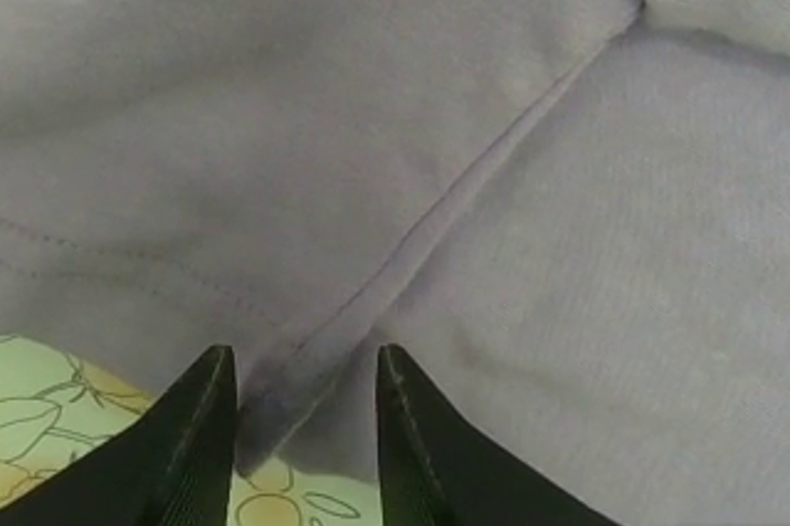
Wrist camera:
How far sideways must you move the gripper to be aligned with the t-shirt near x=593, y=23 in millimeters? 42 millimetres to the right or so.
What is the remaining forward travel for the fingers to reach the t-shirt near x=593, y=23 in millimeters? 33 millimetres in the pointing direction.
